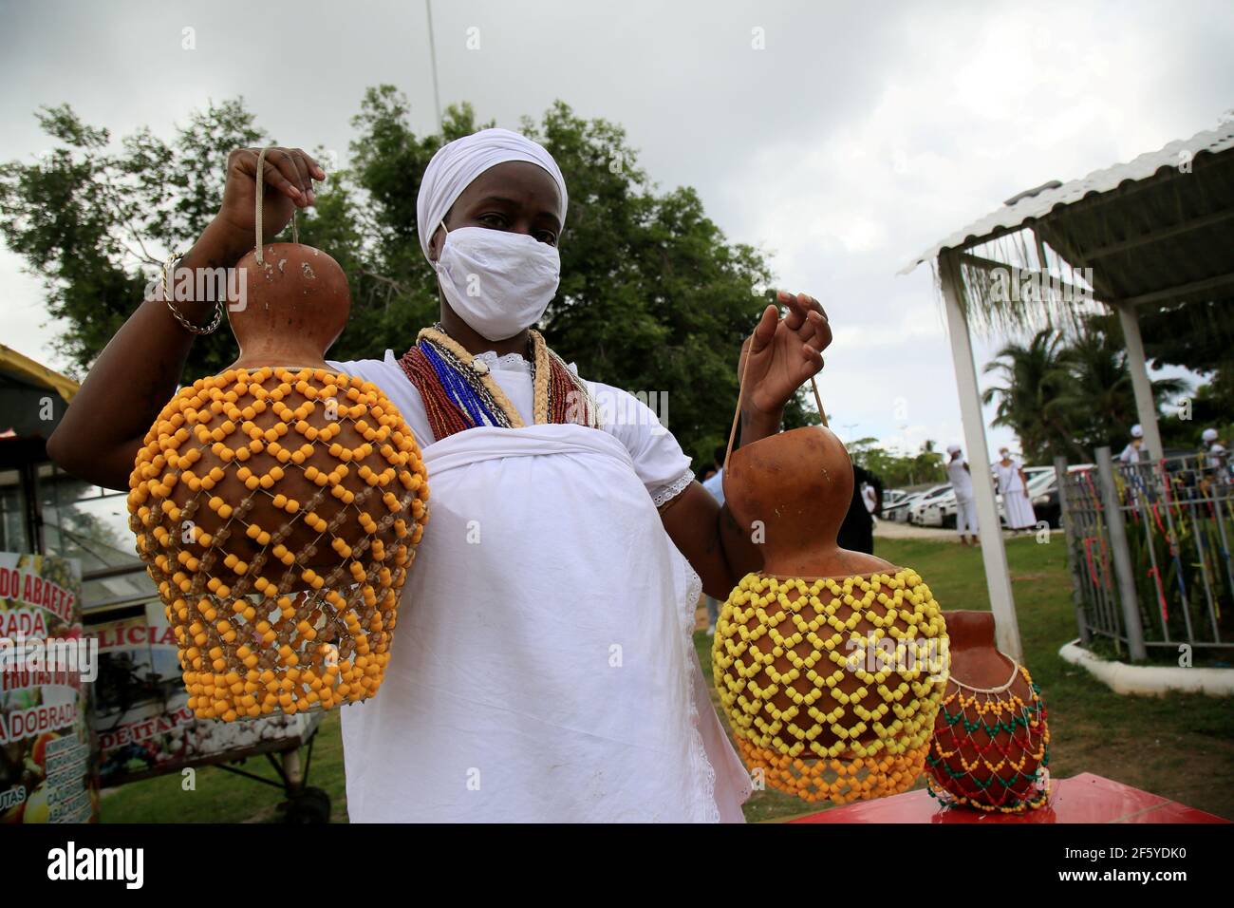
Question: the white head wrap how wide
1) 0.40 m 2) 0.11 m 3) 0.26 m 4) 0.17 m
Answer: 4)

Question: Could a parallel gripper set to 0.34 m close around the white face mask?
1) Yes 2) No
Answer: 1)

